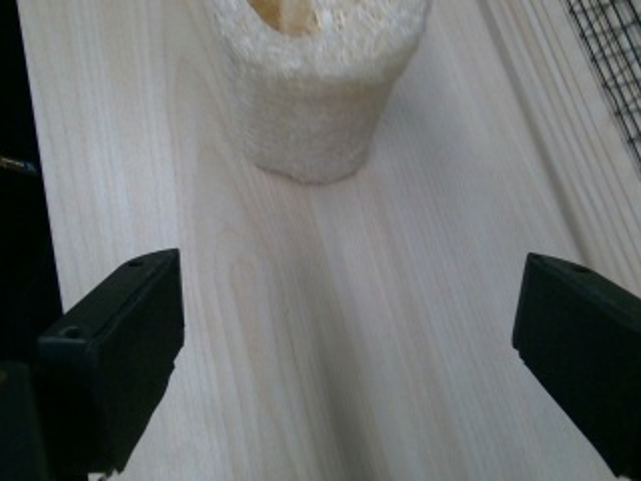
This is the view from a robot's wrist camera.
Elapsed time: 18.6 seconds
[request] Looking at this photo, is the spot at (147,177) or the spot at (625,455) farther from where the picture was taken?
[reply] The spot at (147,177)
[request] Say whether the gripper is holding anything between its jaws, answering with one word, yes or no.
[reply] No
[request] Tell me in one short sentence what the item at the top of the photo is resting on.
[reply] The pale, fibrous loofah is resting on a light wood-grain surface.
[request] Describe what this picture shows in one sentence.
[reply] A pale loofah lies on a light wood-grain surface, with two black gripper jaws at the left and right edges and a piece of black wire mesh in the top right corner.
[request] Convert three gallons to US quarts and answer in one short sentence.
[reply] Three US gallons equal 12 US quarts.
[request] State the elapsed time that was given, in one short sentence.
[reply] The elapsed time is 18.6 seconds.
